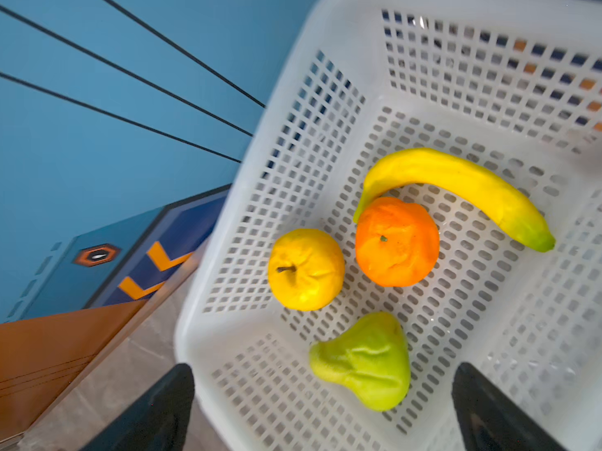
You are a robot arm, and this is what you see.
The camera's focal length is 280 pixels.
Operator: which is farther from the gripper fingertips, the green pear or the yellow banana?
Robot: The yellow banana.
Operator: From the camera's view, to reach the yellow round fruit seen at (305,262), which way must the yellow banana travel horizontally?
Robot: Left.
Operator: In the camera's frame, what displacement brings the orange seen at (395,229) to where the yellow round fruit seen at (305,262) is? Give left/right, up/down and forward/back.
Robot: Left: 7.4 centimetres / down: 2.8 centimetres / forward: 2.2 centimetres.
